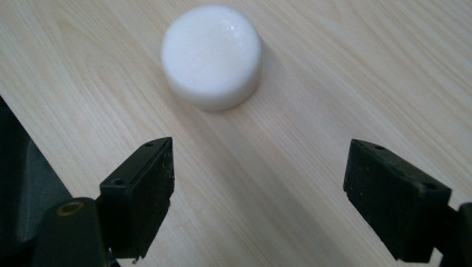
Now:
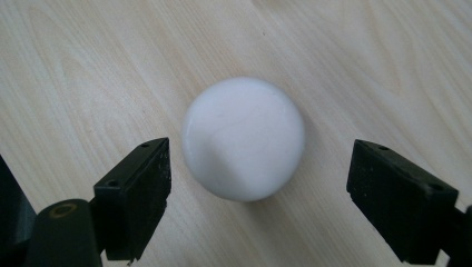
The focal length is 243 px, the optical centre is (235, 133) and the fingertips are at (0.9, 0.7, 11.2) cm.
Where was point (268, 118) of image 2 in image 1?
[229, 31]
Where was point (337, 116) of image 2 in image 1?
[293, 43]
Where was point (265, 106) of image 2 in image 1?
[226, 22]
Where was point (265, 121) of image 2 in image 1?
[226, 33]
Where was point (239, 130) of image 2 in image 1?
[206, 41]
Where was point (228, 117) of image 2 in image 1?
[197, 33]
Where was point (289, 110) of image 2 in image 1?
[245, 25]
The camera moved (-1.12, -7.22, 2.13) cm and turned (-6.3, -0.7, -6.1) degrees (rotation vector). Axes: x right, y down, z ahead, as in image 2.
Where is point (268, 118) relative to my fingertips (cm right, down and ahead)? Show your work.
In image 1: (229, 31)
Lens distortion: small
Without the rotation = (229, 31) rotated by (6.3, 0.7, 6.1) degrees = (245, -2)
Shift in y = -2 - 118 = -120 px
Pixels from centre = -2 - 133 = -135 px
Depth = (focal length * move down - pixels from centre * move ahead) / shift = (243 * (-7.22) - (-135) * 2.13) / (-120) = (-1754.46 - (-287.55)) / (-120) = -1466.91 / (-120) = 12.2 cm
Right of the camera = (x - centre x) * depth / focal length = (268 - 235) * 12.2 / 243 = 1.7 cm
Down from the camera = (y - centre y) * depth / focal length = (118 - 133) * 12.2 / 243 = -0.8 cm
Offset = (right, down, depth) - fingertips = (1.7, -0.8, 12.2) - (0.9, 0.7, 11.2) = (0.8, -1.5, 1.0) cm
Would closing now pinch that exact spot? maybe
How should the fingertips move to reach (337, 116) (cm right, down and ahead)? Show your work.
In image 1: (293, 43)
Lens distortion: small
Without the rotation = (293, 43) rotated by (6.3, 0.7, 6.1) degrees = (310, 18)
Shift in y = 18 - 116 = -98 px
Pixels from centre = 18 - 133 = -115 px
Depth = (focal length * move down - pixels from centre * move ahead) / shift = (243 * (-7.22) - (-115) * 2.13) / (-98) = (-1754.46 - (-244.95)) / (-98) = -1509.51 / (-98) = 15.4 cm
Right of the camera = (x - centre x) * depth / focal length = (337 - 235) * 15.4 / 243 = 6.5 cm
Down from the camera = (y - centre y) * depth / focal length = (116 - 133) * 15.4 / 243 = -1.1 cm
Offset = (right, down, depth) - fingertips = (6.5, -1.1, 15.4) - (0.9, 0.7, 11.2) = (5.6, -1.8, 4.2) cm
Would closing now pinch that exact spot? no
